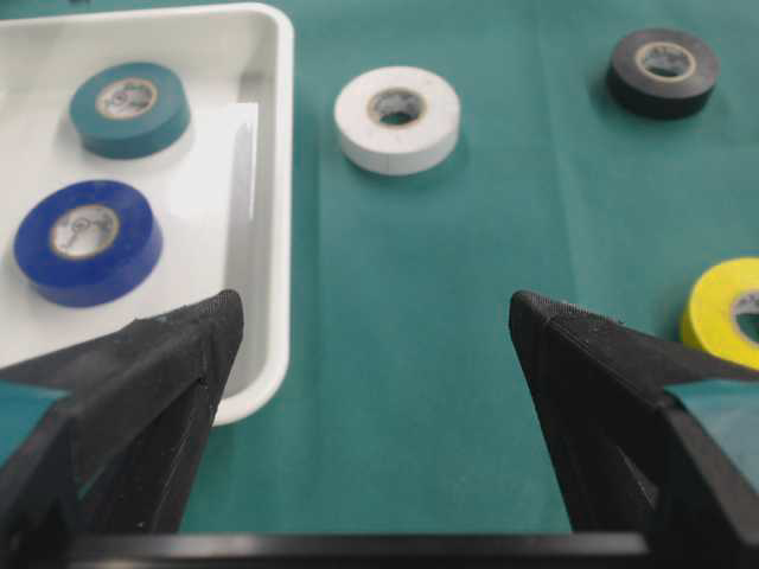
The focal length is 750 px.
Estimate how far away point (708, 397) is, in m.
0.097
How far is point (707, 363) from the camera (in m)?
0.111
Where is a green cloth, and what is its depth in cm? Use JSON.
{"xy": [399, 426], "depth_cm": 36.0}
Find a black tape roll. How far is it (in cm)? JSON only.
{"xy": [662, 74], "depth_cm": 47.8}
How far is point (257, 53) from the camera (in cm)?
49.2
